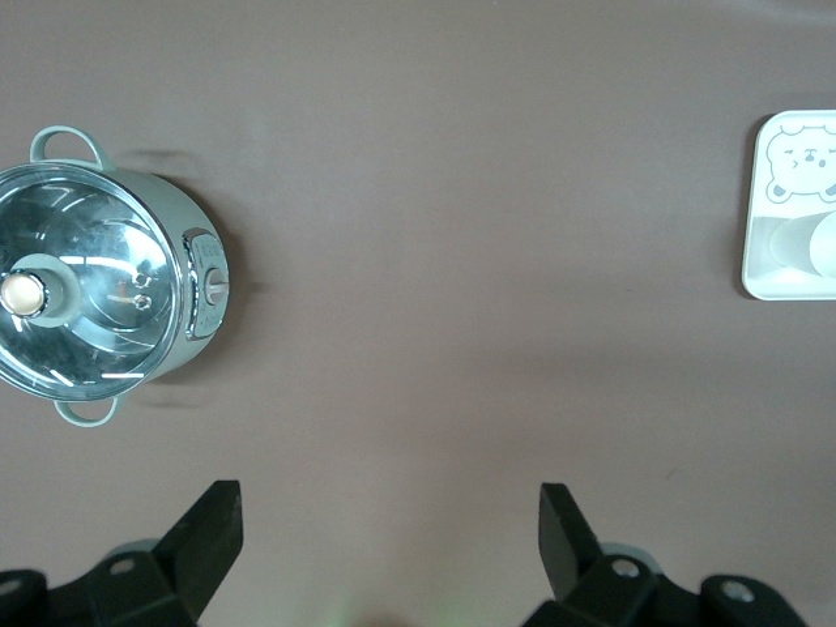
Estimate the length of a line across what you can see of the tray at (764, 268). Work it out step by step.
Actual size ~ 22.1 cm
Opposite edges: (788, 111), (788, 299)
Apparent size = 299 - 111 = 188 px
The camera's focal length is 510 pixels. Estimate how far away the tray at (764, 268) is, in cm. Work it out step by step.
Depth = focal length * actual size / apparent size = 510 * 22.1 / 188 = 60.0 cm
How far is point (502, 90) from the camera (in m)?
0.589
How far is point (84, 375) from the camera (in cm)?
54.9
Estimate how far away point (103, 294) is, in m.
0.566
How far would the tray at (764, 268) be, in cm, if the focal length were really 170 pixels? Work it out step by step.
Depth = focal length * actual size / apparent size = 170 * 22.1 / 188 = 20.0 cm
